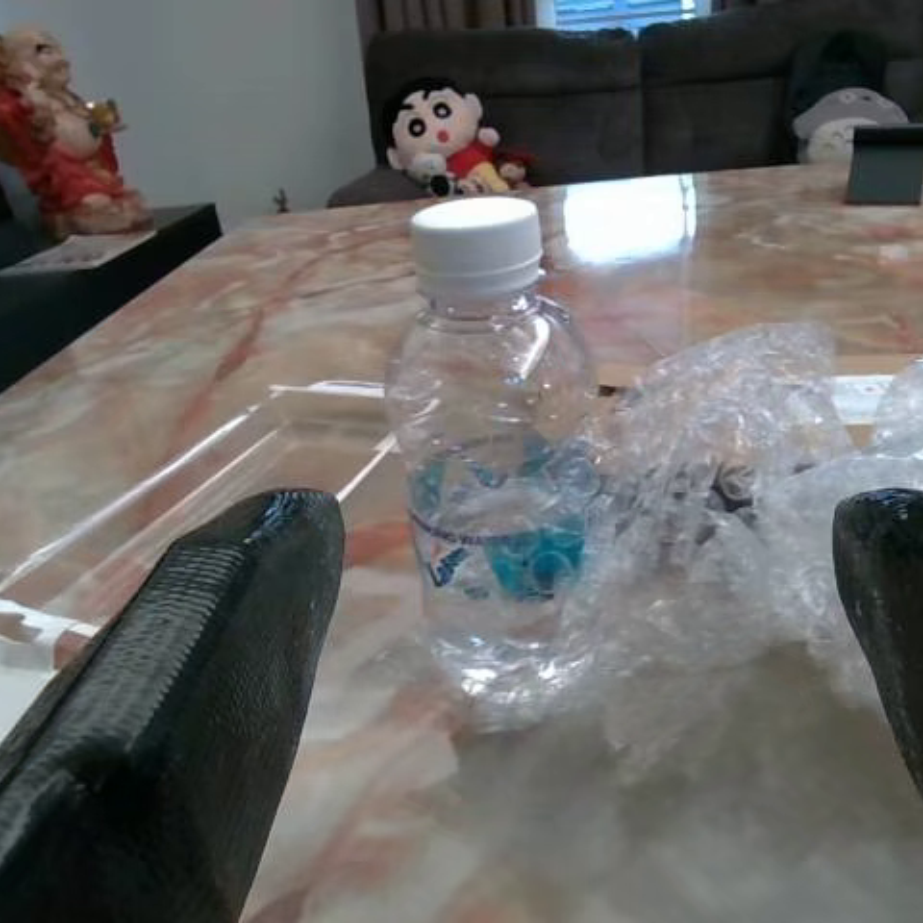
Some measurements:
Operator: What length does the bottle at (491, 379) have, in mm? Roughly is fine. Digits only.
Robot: 141
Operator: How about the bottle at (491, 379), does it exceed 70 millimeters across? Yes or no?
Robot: no
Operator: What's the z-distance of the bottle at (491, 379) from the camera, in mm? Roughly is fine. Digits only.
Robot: 183
